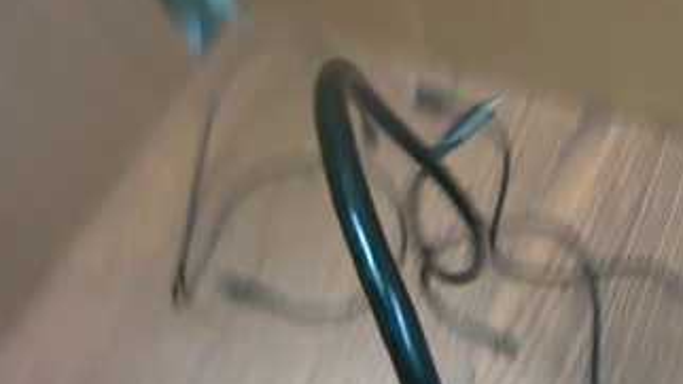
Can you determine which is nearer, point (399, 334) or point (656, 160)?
point (399, 334)

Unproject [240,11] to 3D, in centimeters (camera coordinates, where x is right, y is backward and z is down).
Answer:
(-10.3, -75.5, -19.1)

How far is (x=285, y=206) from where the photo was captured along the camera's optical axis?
635mm

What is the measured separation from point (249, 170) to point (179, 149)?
0.263 ft

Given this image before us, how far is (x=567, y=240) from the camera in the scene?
0.551 metres

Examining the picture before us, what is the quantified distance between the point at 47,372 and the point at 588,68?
1.708 feet

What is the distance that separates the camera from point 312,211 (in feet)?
2.054

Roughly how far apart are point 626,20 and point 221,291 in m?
0.397

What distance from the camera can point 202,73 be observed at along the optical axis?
737 millimetres

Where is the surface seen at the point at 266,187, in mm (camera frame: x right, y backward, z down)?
(-66, -650, -4)

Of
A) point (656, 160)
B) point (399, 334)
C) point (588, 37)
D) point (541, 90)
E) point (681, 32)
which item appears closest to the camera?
point (399, 334)

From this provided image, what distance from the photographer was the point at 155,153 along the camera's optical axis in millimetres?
702

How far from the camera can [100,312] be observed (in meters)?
0.633

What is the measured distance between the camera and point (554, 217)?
0.563 metres

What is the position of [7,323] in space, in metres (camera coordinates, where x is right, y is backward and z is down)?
(-0.274, -0.623, 0.110)

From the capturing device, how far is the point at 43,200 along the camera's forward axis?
0.618 metres

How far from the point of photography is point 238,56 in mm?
736

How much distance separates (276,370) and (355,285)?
0.092m

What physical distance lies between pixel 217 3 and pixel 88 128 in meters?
0.192

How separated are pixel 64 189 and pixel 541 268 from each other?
0.412 meters

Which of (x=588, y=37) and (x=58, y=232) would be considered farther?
(x=58, y=232)

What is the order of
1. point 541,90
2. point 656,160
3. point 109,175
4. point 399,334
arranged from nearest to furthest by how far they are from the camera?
point 399,334 → point 656,160 → point 541,90 → point 109,175

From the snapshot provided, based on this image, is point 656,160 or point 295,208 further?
point 295,208
